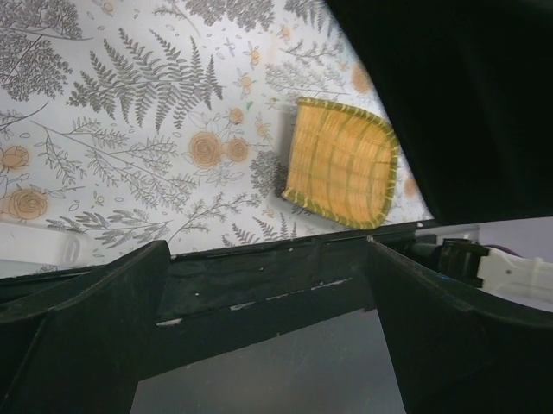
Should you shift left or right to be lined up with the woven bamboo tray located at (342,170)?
right

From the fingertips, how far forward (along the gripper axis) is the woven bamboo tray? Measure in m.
approx. 0.284 m

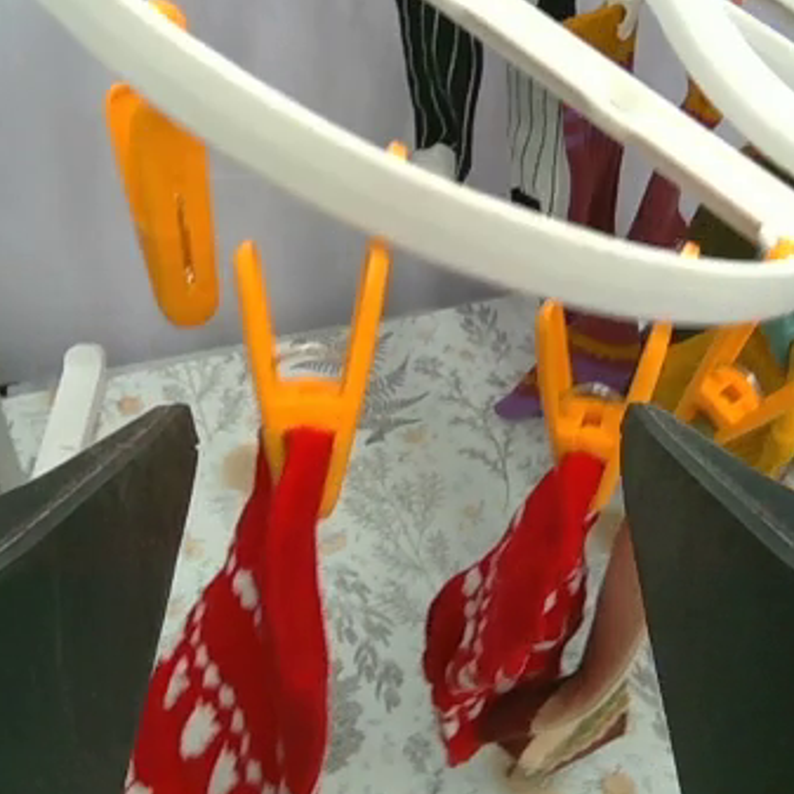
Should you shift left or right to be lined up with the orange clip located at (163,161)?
left

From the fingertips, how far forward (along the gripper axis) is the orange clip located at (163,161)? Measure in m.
approx. 0.079 m

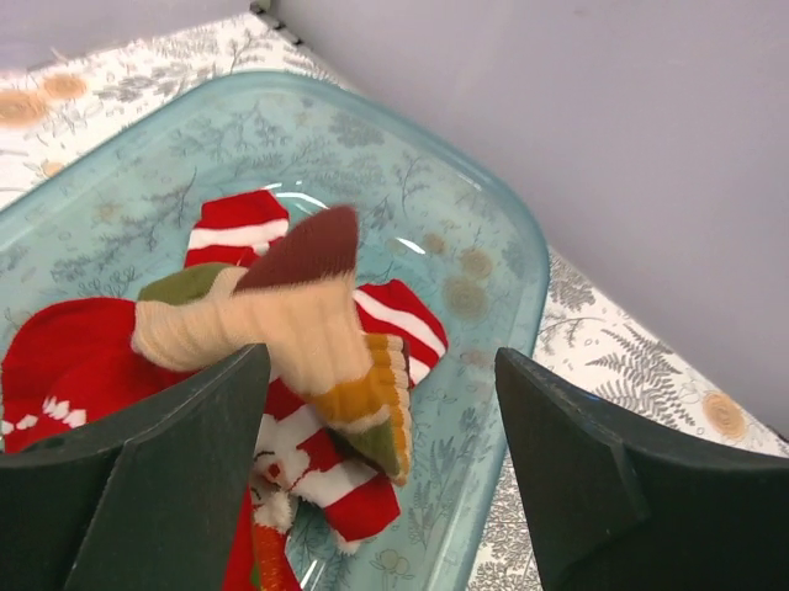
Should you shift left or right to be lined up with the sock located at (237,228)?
left

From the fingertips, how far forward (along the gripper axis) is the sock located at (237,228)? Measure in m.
approx. 0.143 m

